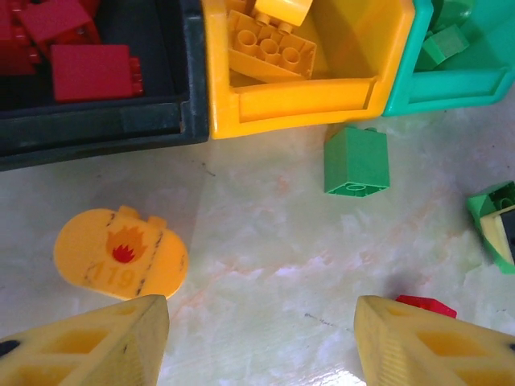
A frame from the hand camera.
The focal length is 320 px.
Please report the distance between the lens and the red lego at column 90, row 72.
16.7 centimetres
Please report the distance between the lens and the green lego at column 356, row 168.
20.1 centimetres
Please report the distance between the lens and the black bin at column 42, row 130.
14.8 centimetres
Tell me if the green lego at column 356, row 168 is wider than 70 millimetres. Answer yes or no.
No
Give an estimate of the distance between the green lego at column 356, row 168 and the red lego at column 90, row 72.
16.3 centimetres
